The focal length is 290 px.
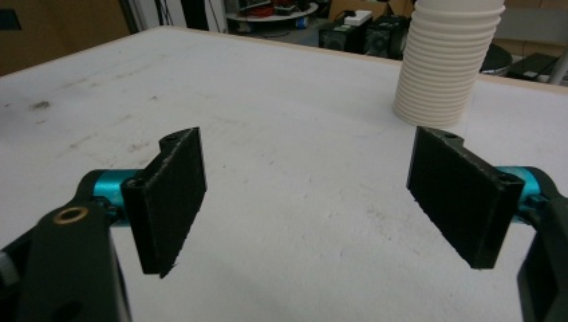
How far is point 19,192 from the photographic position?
0.860 feet

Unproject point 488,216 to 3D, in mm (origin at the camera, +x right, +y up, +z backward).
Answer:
(52, -14, -74)

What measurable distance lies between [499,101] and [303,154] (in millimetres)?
248

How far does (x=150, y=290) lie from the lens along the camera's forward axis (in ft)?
0.604

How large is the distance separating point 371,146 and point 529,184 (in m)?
0.209

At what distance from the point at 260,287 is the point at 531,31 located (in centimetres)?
194.7

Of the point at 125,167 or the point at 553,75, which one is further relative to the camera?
the point at 553,75

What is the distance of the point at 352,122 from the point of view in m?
0.319

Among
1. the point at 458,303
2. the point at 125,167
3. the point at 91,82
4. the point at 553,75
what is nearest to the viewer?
the point at 458,303

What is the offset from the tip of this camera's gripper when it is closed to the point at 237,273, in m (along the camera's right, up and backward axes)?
(-0.039, -0.067, -0.078)

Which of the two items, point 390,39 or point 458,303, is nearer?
point 458,303

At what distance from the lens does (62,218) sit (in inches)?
2.64

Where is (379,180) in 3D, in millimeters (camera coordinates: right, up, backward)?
(82, -17, -249)

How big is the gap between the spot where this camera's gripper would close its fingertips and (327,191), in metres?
0.134

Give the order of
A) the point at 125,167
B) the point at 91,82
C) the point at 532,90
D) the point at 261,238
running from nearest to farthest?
the point at 261,238, the point at 125,167, the point at 532,90, the point at 91,82

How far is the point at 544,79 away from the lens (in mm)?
1636

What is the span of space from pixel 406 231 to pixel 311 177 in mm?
88

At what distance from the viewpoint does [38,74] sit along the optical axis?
1.604 feet

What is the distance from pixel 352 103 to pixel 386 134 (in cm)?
7.1

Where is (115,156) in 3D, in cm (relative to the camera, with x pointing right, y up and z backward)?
(-17.3, 0.4, -29.7)

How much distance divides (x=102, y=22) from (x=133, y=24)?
0.184 meters

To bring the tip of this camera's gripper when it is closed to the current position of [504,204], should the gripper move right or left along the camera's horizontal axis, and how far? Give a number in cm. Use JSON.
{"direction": "right", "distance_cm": 4.6}

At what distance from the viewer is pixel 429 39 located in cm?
26.1

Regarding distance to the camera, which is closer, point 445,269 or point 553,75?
point 445,269

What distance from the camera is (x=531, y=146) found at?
0.271 meters

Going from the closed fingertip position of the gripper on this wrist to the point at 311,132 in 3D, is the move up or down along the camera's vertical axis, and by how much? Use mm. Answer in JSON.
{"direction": "up", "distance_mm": 37}

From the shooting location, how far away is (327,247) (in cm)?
20.1
